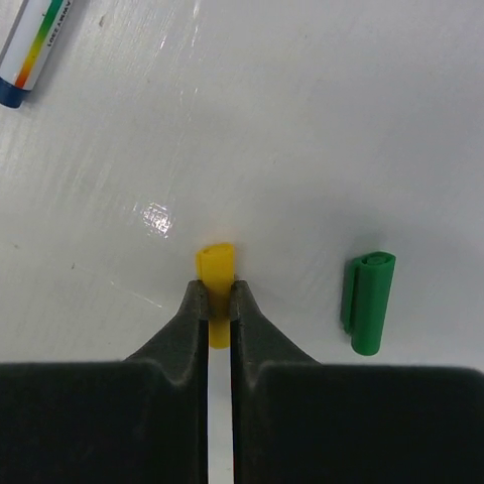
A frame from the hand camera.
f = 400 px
To shrink the gap between the yellow cap at [217, 264] and the green cap at [368, 300], which way in the picture should the yellow cap at [217, 264] be slid, left or right?
=> Right.
If my eyes are on the green cap at [368, 300] and I'm where the camera is, should I glance right or left to spot the yellow cap at [217, 264]?
=> Left.
